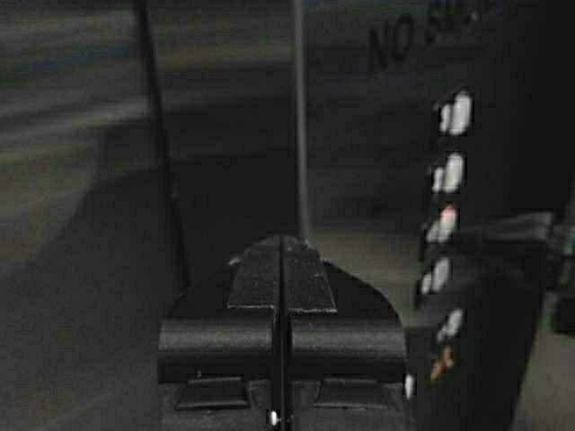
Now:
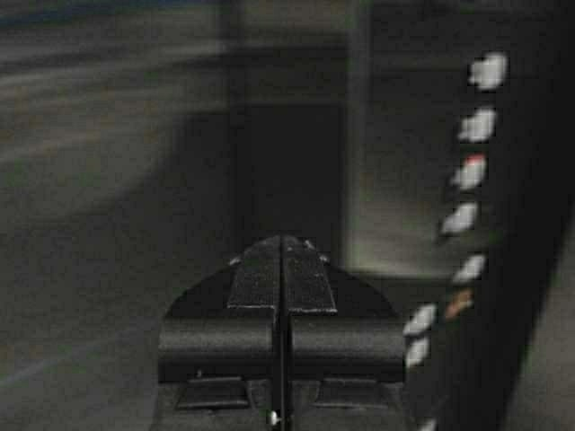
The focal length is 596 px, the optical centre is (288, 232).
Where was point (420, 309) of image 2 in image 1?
hidden
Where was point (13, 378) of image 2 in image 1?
out of view
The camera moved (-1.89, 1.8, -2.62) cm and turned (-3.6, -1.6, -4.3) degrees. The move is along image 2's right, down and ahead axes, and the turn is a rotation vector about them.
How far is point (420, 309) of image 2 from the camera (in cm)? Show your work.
In image 1: hidden, so can't triangulate
Depth by eye ≈ 45.9 cm
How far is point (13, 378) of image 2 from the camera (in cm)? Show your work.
In image 1: out of view, so can't triangulate
Depth by eye ≈ 31.1 cm
